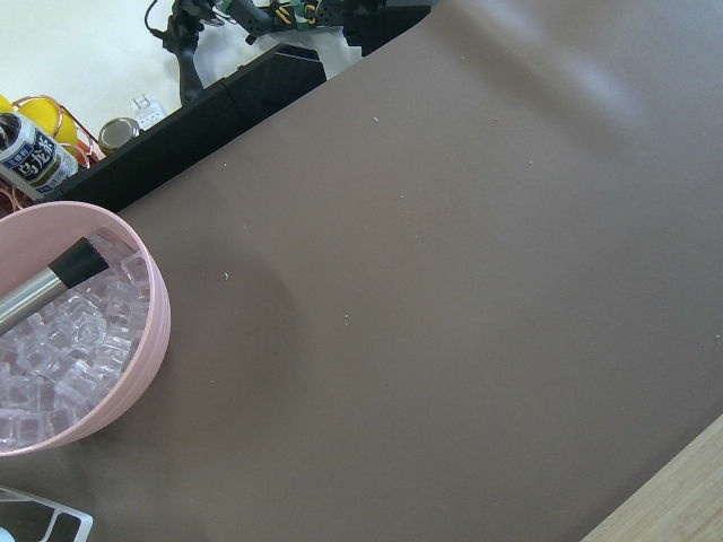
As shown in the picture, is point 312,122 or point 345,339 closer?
point 345,339

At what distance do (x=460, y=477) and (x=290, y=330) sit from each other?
0.184m

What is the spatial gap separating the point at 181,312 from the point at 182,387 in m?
0.071

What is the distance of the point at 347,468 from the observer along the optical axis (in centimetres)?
41.3

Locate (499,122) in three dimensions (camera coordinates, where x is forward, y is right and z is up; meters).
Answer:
(0.518, 0.136, 0.150)

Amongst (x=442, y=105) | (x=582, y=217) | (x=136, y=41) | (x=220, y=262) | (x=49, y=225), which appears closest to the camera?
(x=49, y=225)

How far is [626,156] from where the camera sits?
19.12 inches

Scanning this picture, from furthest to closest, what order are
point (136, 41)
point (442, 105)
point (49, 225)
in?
point (136, 41) → point (442, 105) → point (49, 225)

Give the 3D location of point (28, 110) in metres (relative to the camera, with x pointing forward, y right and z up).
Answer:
(0.572, -0.364, 0.179)

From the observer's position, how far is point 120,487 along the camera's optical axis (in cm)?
43.1

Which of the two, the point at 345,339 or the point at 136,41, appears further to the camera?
the point at 136,41

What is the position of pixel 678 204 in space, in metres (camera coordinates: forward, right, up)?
(0.461, 0.278, 0.061)

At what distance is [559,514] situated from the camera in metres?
0.380

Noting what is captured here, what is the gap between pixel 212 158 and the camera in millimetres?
548

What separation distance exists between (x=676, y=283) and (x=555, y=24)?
0.996 feet

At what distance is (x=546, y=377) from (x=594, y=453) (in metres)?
0.064

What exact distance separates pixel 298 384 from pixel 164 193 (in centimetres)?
25.0

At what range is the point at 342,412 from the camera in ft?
1.409

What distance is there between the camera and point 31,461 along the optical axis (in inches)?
17.70

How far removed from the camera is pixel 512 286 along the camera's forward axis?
0.452m

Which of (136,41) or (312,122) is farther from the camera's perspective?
(136,41)

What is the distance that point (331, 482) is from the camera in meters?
0.410

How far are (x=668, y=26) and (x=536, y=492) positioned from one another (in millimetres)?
478
